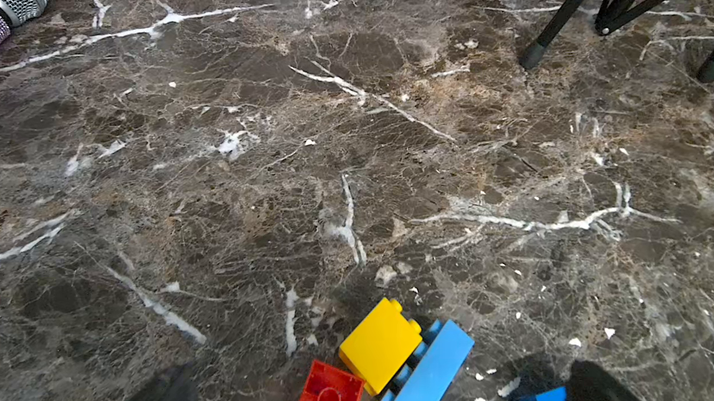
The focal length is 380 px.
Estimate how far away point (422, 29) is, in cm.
41.8
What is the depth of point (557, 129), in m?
0.364
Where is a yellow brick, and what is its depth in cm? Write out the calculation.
Location: (374, 351)
Edges: (359, 325), (402, 364)
Size in pixels = √((402 − 359)² + (364 − 325)²) = 58 px
Real size ≈ 3.2 cm
Distance = focal length × real size / size in pixels = 380 × 3.2 / 58 = 21.0 cm
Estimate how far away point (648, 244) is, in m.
0.310
